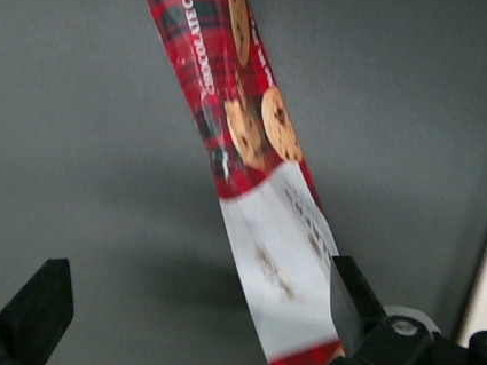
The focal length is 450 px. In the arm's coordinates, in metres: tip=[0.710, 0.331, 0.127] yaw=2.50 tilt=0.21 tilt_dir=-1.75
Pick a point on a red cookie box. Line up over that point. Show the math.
Red cookie box: at (233, 111)
Where the gripper would land: (228, 204)
Offset right in the image ~ 0.012 m
Offset up in the image ~ 0.055 m
Image right, in the arm's axes = (cos(yaw), sin(yaw)) = (cos(2.50), sin(2.50)) = (-0.801, 0.598)
Image up, in the arm's axes = (-sin(yaw), cos(yaw)) = (-0.598, -0.801)
Move = offset right * image right + offset up * image up = 0.012 * (-0.801, 0.598) + 0.055 * (-0.598, -0.801) = (-0.043, -0.037) m
Target = tip + move = (0.710, 0.331) + (-0.043, -0.037) = (0.667, 0.294) m
Length of the move = sqrt((-0.043)**2 + (-0.037)**2) = 0.057 m
Lined up before moving (within 0.02 m)? 0.057 >= 0.02, so no
